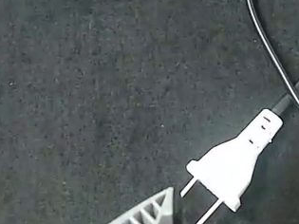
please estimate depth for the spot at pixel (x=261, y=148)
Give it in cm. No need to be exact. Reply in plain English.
Seen from the camera, the spot at pixel (x=261, y=148) lies at a depth of 16 centimeters.
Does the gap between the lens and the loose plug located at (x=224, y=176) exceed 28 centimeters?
No
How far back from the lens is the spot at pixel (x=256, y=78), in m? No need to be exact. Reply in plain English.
The spot at pixel (x=256, y=78) is at a depth of 0.17 meters.
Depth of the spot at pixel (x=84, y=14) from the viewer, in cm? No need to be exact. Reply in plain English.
The camera sees the spot at pixel (x=84, y=14) at a depth of 20 centimeters.
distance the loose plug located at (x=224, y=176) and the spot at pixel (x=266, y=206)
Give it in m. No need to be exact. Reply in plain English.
A string stretched from the loose plug located at (x=224, y=176) to the spot at pixel (x=266, y=206) would measure 0.02 meters.
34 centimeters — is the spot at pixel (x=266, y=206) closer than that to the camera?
Yes
